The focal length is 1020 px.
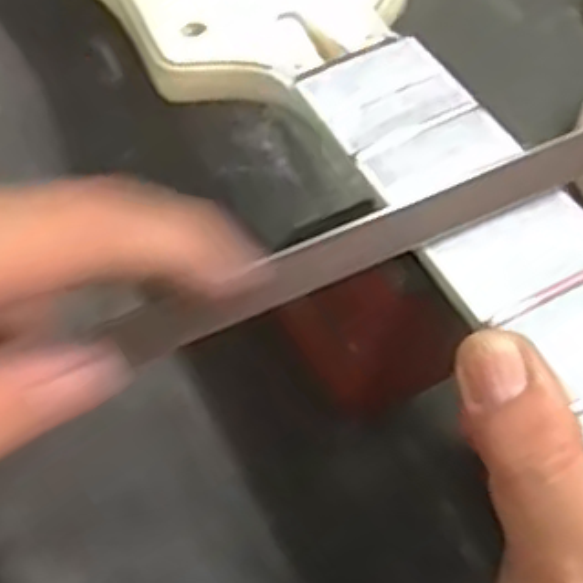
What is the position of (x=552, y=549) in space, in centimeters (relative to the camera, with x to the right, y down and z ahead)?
(6.2, 6.2, 24.9)

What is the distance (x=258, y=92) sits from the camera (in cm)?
32.7

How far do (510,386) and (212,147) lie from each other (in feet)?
0.74

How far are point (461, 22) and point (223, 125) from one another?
122mm

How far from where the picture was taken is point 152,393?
0.36 m

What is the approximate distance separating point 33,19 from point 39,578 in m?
0.25

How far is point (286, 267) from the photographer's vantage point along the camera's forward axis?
259 millimetres

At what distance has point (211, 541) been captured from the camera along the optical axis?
34.1cm

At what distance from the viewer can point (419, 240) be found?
0.27 metres

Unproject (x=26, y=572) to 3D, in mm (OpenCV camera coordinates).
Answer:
(-88, 93, 328)

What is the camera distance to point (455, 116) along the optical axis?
30.8cm

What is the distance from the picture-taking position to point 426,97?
31.1 centimetres

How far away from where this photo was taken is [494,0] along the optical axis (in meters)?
0.48

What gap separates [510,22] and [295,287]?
0.27 m

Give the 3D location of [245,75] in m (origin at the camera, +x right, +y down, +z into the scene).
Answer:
(-0.015, -0.069, 0.326)

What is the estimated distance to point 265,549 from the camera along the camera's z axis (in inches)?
13.55

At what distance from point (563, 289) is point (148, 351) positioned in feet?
0.36
